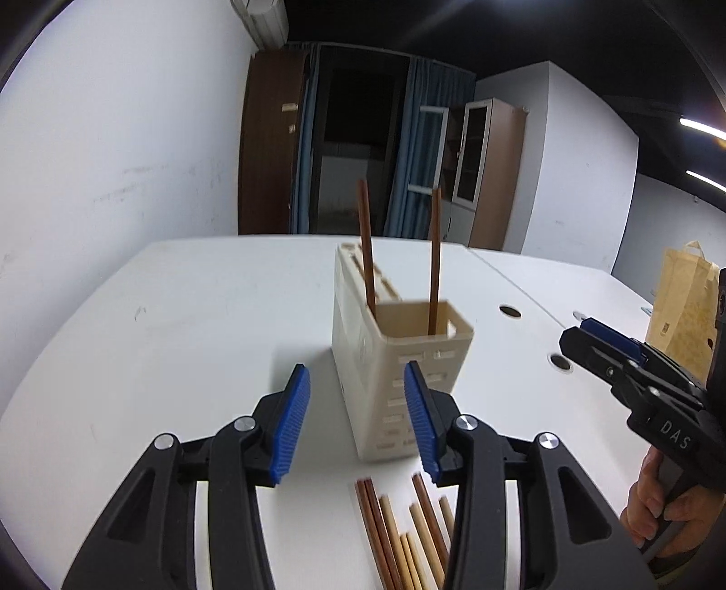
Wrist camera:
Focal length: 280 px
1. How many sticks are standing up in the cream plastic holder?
Two.
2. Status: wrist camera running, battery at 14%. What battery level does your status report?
My battery is at 14%.
3. Compare the table @ (182, 327) with the spot at pixel (233, 145): which one is closer to the camera?
The table @ (182, 327).
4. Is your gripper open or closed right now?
Open.
5. Quick check: how far is the spot at pixel (412, 125) from the table @ (182, 327)?
317 centimeters.
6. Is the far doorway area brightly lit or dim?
Dim.
7. Which is at a greater distance from the camera, the spot at pixel (312, 177) or the spot at pixel (253, 231)?
The spot at pixel (312, 177).
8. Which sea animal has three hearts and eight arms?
An octopus has three hearts and eight arms.
